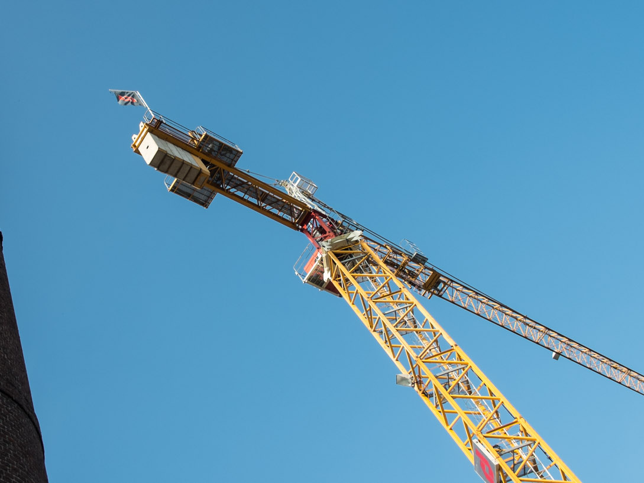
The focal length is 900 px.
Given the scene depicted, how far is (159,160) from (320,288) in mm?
7760

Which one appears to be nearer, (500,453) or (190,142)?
(500,453)

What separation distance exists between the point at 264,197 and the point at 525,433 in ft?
39.5

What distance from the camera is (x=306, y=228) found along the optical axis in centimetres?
3231

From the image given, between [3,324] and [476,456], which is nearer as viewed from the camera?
[3,324]

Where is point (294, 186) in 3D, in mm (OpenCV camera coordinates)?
(-1008, -1991, 32585)

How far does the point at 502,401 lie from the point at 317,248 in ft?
29.4

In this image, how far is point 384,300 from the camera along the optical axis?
30070mm

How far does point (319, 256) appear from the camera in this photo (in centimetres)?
3209

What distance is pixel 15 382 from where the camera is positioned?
11493 mm

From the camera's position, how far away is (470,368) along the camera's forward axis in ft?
90.0

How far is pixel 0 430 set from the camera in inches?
410

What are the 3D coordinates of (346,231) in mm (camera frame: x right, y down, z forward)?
(873, -366, 32860)

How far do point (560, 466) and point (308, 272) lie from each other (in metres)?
11.7

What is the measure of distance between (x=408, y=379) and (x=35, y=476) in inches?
712

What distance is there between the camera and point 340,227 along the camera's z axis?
3265 cm

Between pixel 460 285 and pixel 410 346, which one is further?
pixel 460 285

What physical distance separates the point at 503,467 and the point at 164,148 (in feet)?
46.2

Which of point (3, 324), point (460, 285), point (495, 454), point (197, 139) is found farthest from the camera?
point (460, 285)

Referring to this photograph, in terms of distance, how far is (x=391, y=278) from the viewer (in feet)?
99.8

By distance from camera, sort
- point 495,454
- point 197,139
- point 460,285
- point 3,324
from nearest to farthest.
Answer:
point 3,324
point 495,454
point 197,139
point 460,285

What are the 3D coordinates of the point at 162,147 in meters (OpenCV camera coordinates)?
(-5.13, -3.04, 28.78)

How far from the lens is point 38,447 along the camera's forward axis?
11448 mm
